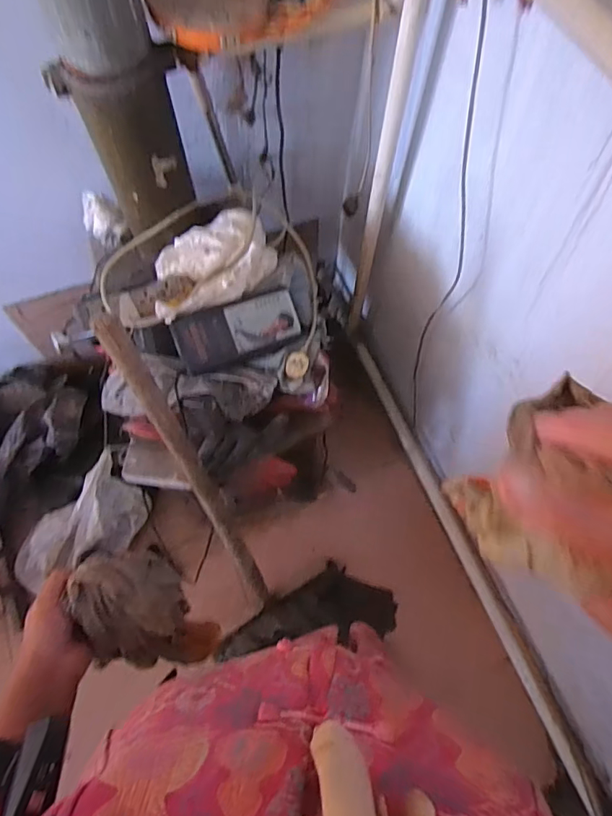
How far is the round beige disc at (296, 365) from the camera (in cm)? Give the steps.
Edge pixels: (296, 351), (296, 379)
Real size ≈ 5.0 cm
Size in pixels = 379 − 351 = 28 px
Focal length ≈ 500 px
Depth = focal length × real size ÷ size in pixels = 500 × 5.0 ÷ 28 = 89.3 cm
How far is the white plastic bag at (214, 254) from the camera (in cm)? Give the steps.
Edge pixels: (157, 317), (274, 250)
Real size ≈ 24.2 cm
Size in pixels = √((274 − 157)² + (317 − 250)²) = 135 px
Depth = focal length × real size ÷ size in pixels = 500 × 24.2 ÷ 135 = 89.6 cm
